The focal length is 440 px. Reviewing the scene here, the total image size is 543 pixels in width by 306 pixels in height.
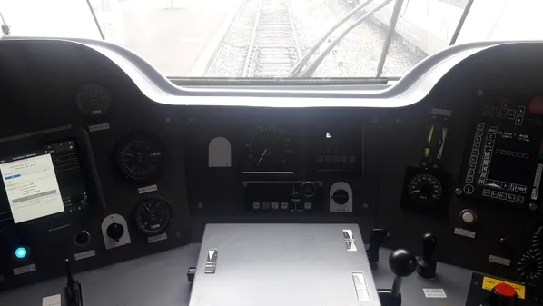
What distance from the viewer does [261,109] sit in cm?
155

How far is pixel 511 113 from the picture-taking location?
1.47 meters

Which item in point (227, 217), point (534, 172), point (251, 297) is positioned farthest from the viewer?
point (227, 217)

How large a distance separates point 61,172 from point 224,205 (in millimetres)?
598

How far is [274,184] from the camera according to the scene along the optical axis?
170 centimetres

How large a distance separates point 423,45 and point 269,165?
0.90m

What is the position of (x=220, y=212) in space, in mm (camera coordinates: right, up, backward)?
(-203, -233, -1735)

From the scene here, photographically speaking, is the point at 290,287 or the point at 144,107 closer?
the point at 290,287

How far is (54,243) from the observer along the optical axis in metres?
1.54

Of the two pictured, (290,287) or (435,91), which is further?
(435,91)

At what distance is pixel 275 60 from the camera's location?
1.95 meters

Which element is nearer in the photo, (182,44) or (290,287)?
(290,287)

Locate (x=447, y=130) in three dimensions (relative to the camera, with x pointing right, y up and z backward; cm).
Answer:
(61, 8, -154)

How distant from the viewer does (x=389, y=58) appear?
1967mm

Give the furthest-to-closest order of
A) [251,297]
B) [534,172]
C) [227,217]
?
[227,217] → [534,172] → [251,297]

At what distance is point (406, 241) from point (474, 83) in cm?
63

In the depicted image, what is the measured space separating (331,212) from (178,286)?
2.09 feet

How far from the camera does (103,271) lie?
161 centimetres

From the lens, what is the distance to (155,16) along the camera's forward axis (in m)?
2.01

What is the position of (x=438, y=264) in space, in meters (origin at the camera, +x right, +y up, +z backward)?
(0.62, -0.41, -1.64)

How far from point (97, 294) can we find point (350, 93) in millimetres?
1172

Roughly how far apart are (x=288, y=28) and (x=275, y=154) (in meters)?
0.65

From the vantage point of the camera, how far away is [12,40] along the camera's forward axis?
1.37 m
